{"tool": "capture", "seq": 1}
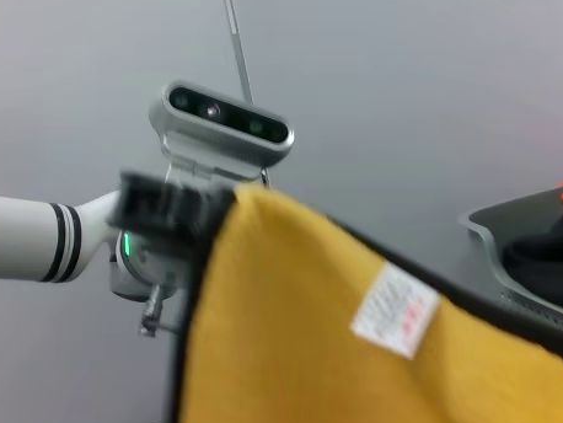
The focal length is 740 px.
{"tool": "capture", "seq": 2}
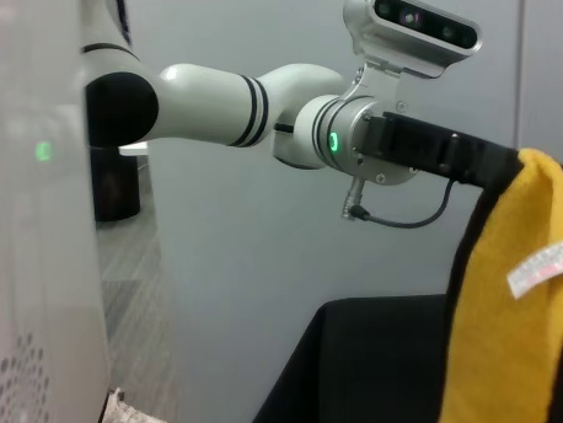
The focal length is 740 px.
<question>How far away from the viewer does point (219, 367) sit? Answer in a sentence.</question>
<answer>From where the picture was taken, point (219, 367) is about 897 millimeters away.</answer>
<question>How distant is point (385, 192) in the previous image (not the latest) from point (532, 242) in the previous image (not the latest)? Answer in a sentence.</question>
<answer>The estimated distance from point (385, 192) in the previous image (not the latest) to point (532, 242) in the previous image (not the latest) is 229 millimeters.</answer>
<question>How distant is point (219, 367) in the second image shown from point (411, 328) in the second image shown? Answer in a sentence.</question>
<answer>In the real scene, point (411, 328) in the second image shown and point (219, 367) in the second image shown are separated by 254 millimeters, point to point.</answer>
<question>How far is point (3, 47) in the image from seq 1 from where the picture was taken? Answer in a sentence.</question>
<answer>Point (3, 47) in the image from seq 1 sits 710 millimeters from the camera.</answer>
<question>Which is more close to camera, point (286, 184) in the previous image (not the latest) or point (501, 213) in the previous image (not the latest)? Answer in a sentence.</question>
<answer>From the camera's viewpoint, the closer of point (286, 184) in the previous image (not the latest) and point (501, 213) in the previous image (not the latest) is point (501, 213) in the previous image (not the latest).</answer>
